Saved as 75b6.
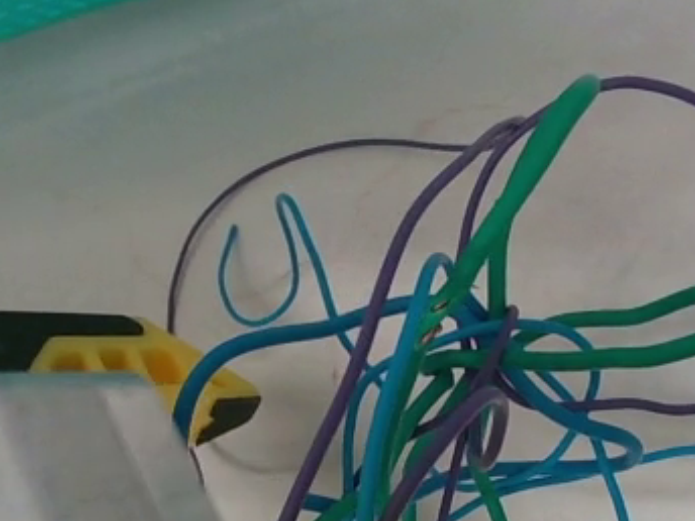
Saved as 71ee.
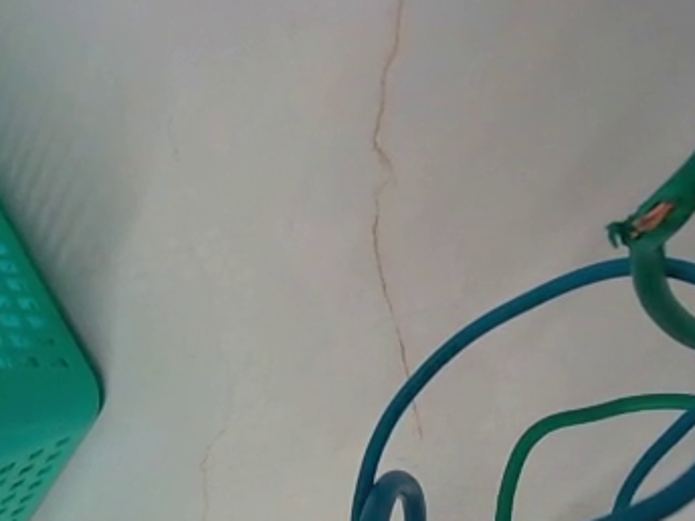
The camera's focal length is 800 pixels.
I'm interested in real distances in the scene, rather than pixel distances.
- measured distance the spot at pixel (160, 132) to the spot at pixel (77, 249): 7.3 centimeters
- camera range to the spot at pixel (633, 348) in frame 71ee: 18.7 centimeters
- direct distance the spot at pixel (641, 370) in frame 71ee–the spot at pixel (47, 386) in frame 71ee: 21.8 centimeters
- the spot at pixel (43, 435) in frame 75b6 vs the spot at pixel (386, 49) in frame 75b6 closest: the spot at pixel (43, 435) in frame 75b6
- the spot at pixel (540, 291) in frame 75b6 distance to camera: 20.9 centimeters
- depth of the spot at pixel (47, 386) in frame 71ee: 30.1 centimeters
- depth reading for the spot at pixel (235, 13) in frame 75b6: 25.7 centimeters
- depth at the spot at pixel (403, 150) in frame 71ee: 22.7 centimeters
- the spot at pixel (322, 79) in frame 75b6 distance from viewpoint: 24.2 centimeters
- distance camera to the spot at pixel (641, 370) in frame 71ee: 18.6 centimeters
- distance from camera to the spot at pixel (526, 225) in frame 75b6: 21.2 centimeters
